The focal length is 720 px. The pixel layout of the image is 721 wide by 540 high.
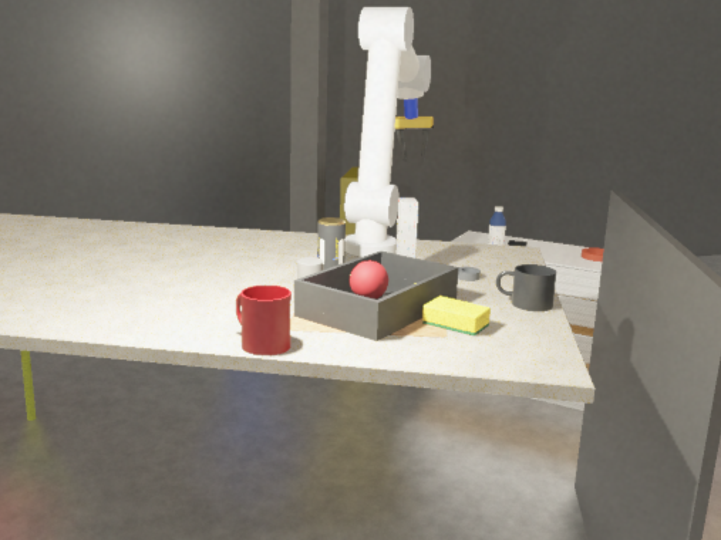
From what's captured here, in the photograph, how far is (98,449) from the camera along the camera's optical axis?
2317 millimetres

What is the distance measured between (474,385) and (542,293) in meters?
0.379

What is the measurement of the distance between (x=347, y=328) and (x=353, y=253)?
0.536 m

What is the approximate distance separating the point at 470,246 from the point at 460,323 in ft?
2.190

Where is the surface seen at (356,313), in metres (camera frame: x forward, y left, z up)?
(1.331, 0.008, -0.080)

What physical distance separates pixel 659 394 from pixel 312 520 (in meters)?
1.031

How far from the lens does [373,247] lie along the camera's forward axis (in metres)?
1.843

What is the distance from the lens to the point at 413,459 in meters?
2.332

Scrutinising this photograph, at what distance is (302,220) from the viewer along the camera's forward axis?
280.2 cm

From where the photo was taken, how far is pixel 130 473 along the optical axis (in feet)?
7.196

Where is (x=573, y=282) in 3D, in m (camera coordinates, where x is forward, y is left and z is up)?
(2.606, -0.763, -0.043)

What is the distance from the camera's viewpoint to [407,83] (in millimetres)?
2136

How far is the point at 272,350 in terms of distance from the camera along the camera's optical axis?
123.9 cm

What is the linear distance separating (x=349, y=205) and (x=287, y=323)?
25.82 inches

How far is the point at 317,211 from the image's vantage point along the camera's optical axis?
2.811 m

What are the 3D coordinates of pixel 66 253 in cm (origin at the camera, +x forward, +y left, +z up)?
(181.0, 74.6, 4.1)

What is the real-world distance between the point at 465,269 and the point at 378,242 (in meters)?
0.259

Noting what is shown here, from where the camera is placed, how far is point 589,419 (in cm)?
205.9
